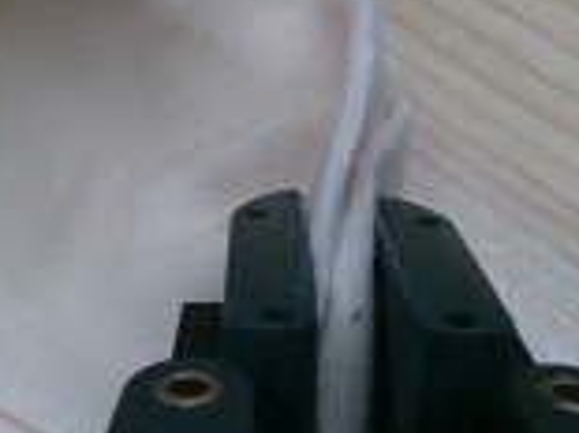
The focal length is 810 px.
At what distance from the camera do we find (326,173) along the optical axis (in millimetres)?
108

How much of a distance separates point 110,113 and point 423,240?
0.181 ft

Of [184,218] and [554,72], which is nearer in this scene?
[184,218]

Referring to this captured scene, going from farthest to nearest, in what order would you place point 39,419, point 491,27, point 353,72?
1. point 491,27
2. point 353,72
3. point 39,419

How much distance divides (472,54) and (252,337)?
85 millimetres

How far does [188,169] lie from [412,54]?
4.8 centimetres

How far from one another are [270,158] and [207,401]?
5.5cm

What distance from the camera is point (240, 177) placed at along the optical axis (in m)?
0.11

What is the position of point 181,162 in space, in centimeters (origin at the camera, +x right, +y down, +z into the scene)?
(-1.5, -0.8, 11.4)

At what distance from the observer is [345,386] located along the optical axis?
3.42 inches

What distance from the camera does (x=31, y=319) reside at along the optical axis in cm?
10.2

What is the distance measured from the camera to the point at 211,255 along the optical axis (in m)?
0.10

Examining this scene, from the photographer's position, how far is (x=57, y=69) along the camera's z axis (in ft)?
0.41

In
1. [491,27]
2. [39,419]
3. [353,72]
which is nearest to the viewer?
[39,419]

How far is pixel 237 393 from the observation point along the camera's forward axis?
2.57 inches

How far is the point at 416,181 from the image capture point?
0.12m

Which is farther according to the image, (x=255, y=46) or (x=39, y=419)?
(x=255, y=46)

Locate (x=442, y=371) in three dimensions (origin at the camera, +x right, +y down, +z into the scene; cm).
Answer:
(1.3, 1.3, 7.0)

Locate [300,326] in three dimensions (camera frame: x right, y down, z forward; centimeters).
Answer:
(0.1, 1.0, 7.1)

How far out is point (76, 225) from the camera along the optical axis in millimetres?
108

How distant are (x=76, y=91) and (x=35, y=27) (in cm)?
1.6
